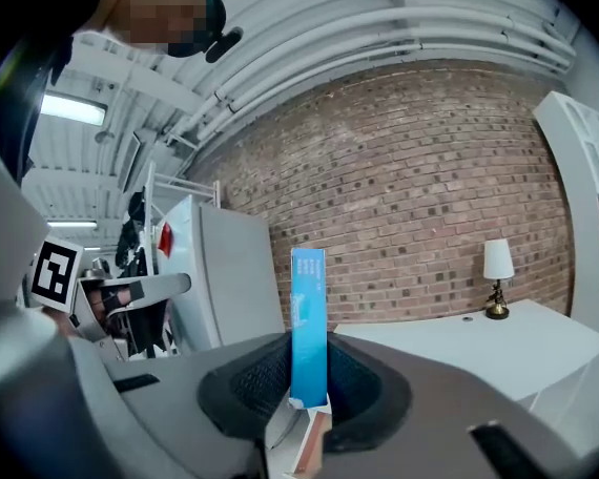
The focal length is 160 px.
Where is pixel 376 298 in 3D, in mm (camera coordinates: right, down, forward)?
(432, 332, 788)

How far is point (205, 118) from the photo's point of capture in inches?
45.33

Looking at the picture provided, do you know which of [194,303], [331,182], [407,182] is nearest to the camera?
[194,303]

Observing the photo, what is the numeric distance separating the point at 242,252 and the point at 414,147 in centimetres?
112.2

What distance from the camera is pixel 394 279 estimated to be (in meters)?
0.749

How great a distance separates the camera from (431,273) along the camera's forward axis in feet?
2.159

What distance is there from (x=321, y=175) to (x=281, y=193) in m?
0.308

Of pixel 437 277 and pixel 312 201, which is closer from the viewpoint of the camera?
pixel 437 277

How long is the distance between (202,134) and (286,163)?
0.946 m

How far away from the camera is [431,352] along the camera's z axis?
1.329ft

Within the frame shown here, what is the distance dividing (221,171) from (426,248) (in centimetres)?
177.7

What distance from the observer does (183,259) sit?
0.597 m

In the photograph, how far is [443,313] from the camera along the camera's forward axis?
601 millimetres

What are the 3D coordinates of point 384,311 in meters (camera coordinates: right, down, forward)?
(0.474, 0.403, 0.762)

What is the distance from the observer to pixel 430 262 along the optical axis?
66.4 cm

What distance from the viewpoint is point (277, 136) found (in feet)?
3.725

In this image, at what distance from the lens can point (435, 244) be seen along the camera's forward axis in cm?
65.5

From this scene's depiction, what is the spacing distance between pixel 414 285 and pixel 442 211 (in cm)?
42.4

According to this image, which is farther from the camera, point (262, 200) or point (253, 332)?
point (262, 200)

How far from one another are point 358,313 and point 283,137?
1345 mm

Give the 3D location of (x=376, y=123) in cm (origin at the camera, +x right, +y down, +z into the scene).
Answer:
(46.4, -73.2, 79.9)

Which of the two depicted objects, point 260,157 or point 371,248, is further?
point 260,157

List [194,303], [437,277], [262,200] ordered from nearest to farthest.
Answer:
[194,303]
[437,277]
[262,200]
